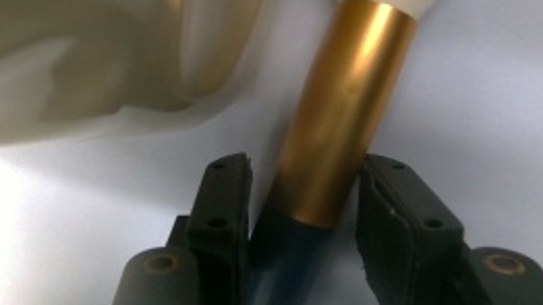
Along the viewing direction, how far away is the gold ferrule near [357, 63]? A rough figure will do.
I'd say 7 centimeters.

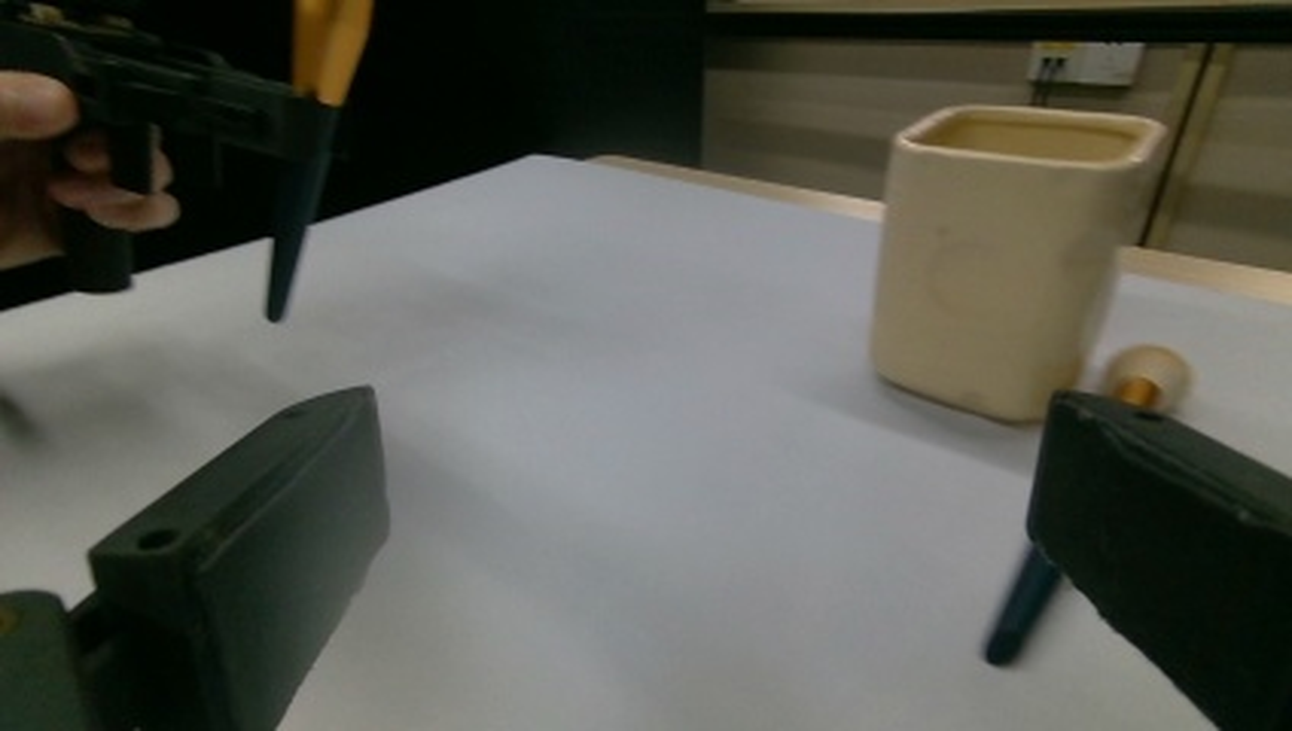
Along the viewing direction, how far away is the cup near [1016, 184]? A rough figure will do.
I'd say 22 centimeters.

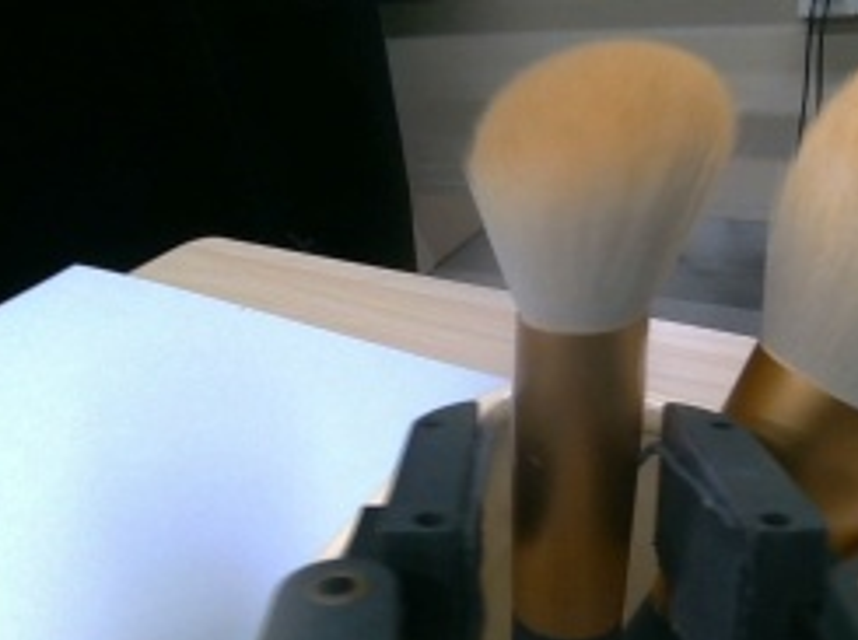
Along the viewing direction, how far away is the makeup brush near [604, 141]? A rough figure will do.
I'd say 9 centimeters.

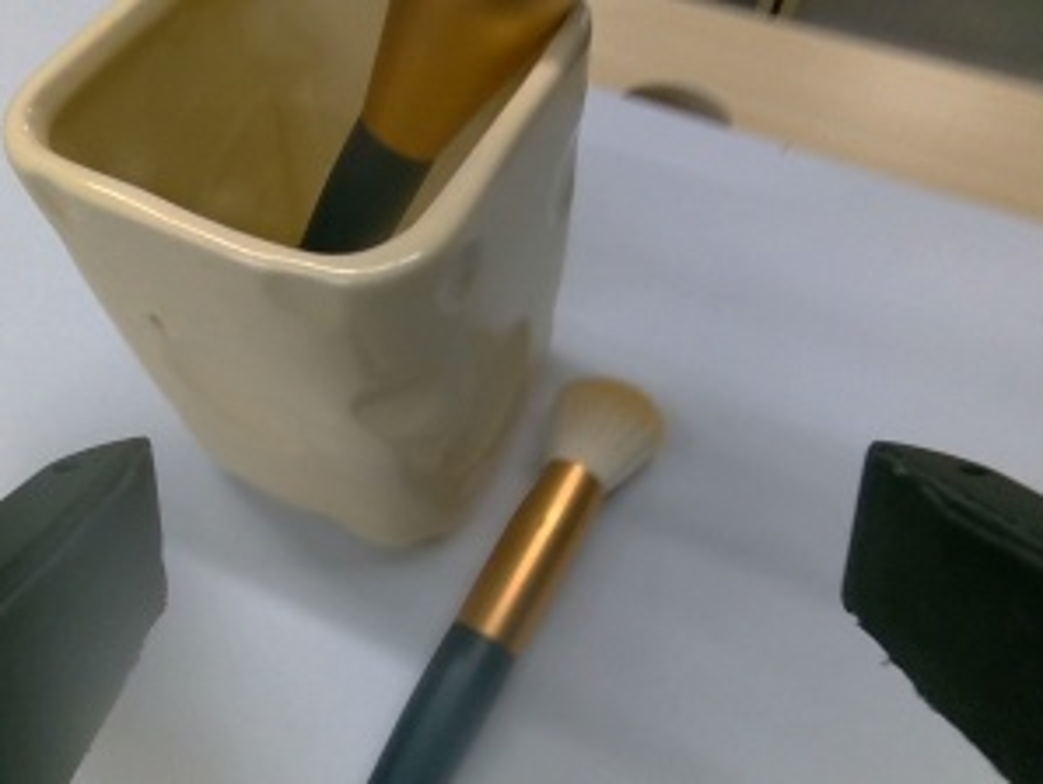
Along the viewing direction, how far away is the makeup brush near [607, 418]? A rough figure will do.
I'd say 18 centimeters.

